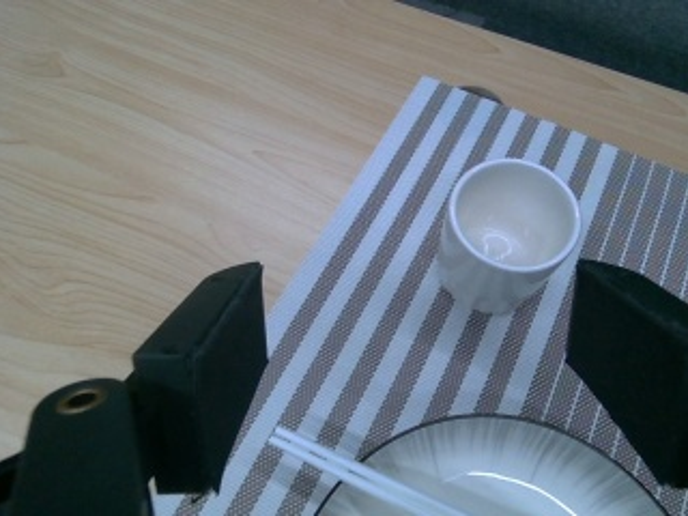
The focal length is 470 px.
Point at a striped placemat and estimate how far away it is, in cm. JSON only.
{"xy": [390, 360], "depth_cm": 26.5}
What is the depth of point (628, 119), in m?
0.337
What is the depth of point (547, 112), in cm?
34.0
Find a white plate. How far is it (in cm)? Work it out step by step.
Pixel: (497, 465)
Edges: (370, 465), (618, 465)
Span in the image = 618 - 370 = 248 px
Physical span ≈ 11.5 cm
Depth = focal length × physical span / span in the image = 470 × 11.5 / 248 = 21.8 cm
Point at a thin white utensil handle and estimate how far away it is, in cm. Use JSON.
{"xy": [377, 484], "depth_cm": 20.5}
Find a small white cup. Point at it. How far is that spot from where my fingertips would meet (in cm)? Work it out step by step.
Where the fingertips would meet: at (414, 285), depth ≈ 11.2 cm
Small white cup: at (512, 211), depth ≈ 26.1 cm
Ahead = object depth - fingertip depth = 26.1 - 11.2 = 14.9 cm
Right of the fingertips ≈ 6.7 cm
Down from the fingertips ≈ -3.2 cm
Total distance = √(ahead² + right² + down²) = √(14.9² + 6.7² + (-3.2)²) = 16.6 cm
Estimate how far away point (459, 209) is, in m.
0.246
